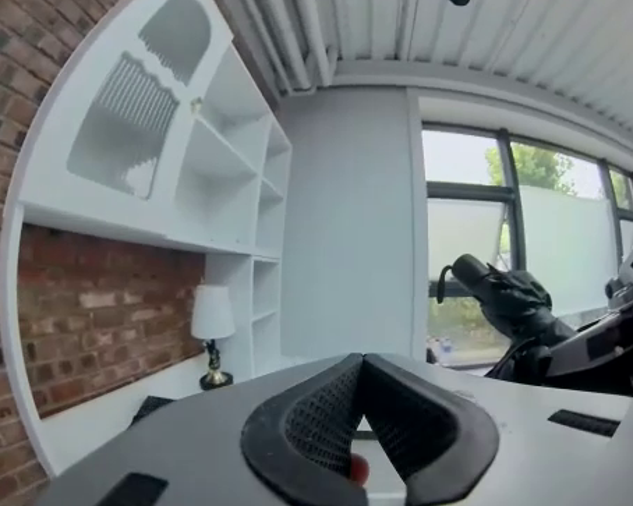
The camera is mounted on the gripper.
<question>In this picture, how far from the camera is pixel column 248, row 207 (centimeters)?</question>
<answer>Roughly 82.3 cm.</answer>
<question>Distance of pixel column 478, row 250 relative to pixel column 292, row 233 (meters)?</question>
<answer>roughly 1.536 m</answer>
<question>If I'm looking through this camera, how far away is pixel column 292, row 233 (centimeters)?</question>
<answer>It's about 138.1 cm away.</answer>
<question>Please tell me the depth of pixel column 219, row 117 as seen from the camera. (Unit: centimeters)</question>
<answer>Looks like 84.2 cm.</answer>
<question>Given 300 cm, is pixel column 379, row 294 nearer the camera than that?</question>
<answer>yes</answer>
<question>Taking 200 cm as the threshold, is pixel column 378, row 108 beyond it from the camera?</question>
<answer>no</answer>
